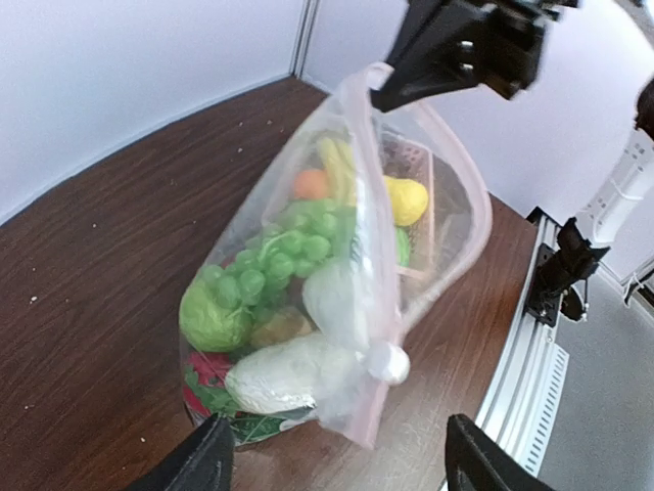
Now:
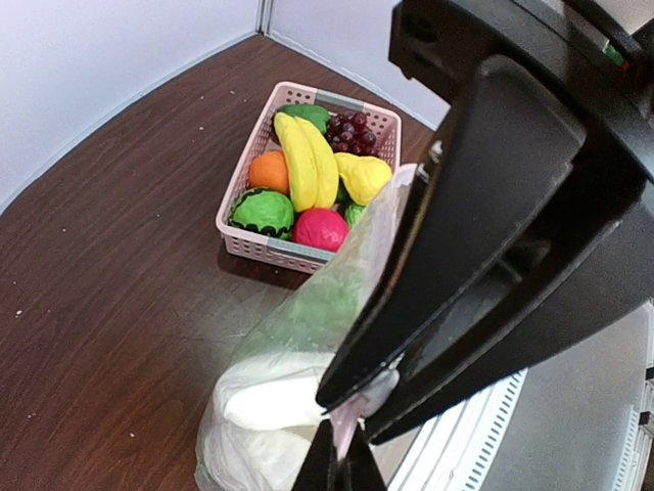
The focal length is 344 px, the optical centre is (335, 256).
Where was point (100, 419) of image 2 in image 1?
[109, 419]
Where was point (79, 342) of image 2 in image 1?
[96, 335]
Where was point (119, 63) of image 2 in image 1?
[165, 81]
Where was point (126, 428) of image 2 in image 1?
[137, 431]
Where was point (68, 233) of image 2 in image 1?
[99, 229]
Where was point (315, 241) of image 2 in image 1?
hidden
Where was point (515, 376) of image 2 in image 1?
[549, 399]
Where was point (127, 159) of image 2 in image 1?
[165, 169]
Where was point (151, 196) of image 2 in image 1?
[189, 204]
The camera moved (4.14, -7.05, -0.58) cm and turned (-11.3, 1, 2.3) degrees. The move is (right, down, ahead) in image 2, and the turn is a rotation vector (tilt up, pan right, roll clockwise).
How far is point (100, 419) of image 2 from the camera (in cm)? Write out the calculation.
Match in image 1: (109, 419)
Lens distortion: too large to triangulate
Depth by eye ≈ 31.2 cm
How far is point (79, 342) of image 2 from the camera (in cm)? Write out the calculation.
Match in image 1: (96, 335)
Lens distortion: too large to triangulate
Depth by eye ≈ 34.3 cm
